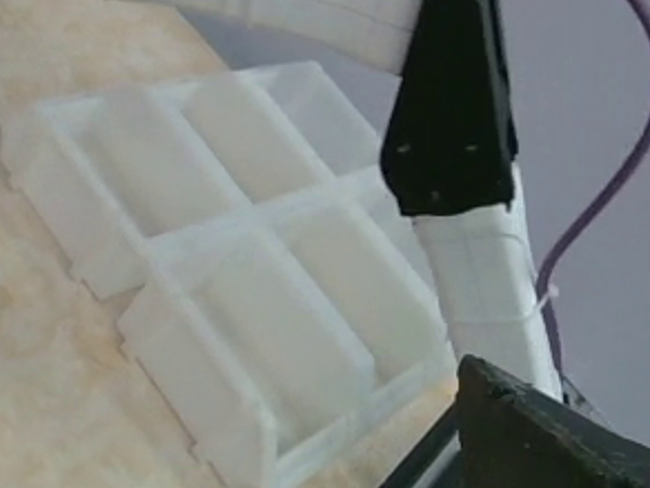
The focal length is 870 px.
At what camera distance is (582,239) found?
89.6cm

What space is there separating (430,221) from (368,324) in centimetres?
30.2

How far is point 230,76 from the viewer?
31.18 inches

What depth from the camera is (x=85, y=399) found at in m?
0.570

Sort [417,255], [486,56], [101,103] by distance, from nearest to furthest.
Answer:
[486,56] → [101,103] → [417,255]

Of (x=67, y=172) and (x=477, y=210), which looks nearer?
(x=477, y=210)

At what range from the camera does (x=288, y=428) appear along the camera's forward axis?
26.14 inches

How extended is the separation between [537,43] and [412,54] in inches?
18.13

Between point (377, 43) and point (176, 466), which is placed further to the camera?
point (176, 466)

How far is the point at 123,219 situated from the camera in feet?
1.917

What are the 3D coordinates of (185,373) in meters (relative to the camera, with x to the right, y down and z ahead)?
(-0.096, 0.089, 0.588)

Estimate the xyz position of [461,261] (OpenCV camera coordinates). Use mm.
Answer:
(73, 10, 493)

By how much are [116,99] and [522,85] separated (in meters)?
0.397

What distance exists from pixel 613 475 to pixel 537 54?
2.638 feet

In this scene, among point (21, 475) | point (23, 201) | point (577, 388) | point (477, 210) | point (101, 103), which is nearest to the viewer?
point (477, 210)

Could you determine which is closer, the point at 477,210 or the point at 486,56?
the point at 486,56

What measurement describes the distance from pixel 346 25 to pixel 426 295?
1.157 ft

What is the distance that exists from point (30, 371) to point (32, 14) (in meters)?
0.390

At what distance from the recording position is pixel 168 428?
59.9 centimetres

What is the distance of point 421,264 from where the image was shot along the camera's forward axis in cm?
85.7

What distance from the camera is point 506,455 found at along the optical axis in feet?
0.417

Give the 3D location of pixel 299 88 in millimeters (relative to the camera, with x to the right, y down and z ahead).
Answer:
(-28, -158, 896)

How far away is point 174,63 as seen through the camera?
88.5 cm
